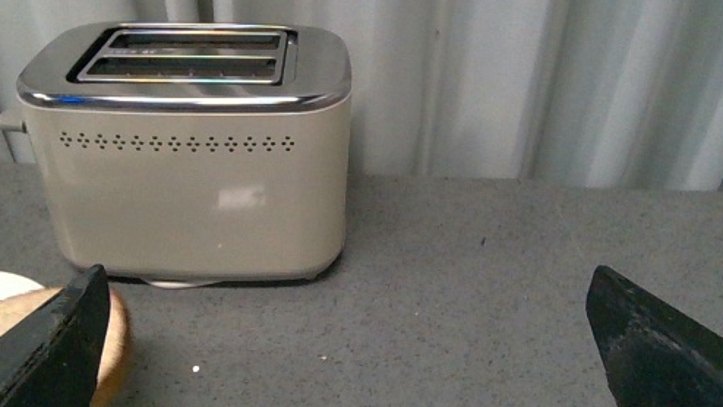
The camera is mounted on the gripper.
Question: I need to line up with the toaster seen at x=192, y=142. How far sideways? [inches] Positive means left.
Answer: 3.0

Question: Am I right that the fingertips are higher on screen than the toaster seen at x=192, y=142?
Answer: no

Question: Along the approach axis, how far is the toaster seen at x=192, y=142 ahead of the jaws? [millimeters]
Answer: 283

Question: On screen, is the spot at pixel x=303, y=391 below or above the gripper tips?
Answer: below

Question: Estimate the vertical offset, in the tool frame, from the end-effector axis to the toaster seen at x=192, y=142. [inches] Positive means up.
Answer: -5.2

